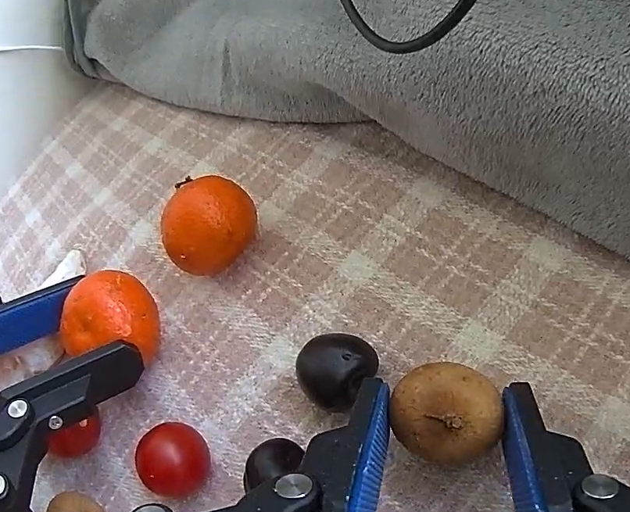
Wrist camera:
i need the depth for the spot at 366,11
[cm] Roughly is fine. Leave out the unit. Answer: 15
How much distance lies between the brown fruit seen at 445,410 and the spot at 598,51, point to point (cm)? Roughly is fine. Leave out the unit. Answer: 10
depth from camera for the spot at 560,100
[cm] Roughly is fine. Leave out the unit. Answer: 11
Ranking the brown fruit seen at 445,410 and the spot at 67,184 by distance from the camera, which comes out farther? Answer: spot at 67,184
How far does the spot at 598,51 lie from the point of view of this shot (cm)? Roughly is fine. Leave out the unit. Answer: 10
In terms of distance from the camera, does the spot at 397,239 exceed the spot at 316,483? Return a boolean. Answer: True
